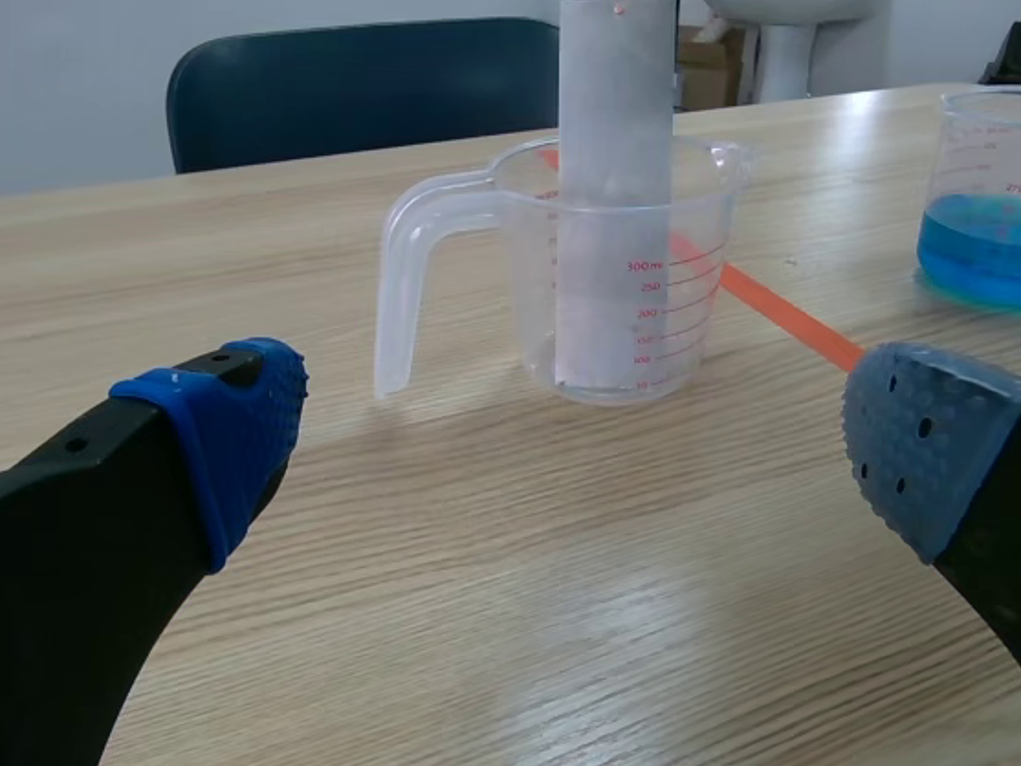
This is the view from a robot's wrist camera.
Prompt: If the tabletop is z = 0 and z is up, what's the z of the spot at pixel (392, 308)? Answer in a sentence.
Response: It's 4.5 cm up.

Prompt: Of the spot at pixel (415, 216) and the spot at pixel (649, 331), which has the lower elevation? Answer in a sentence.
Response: The spot at pixel (649, 331) is lower.

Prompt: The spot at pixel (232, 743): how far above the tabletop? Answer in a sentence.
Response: Its height is 0.0 cm.

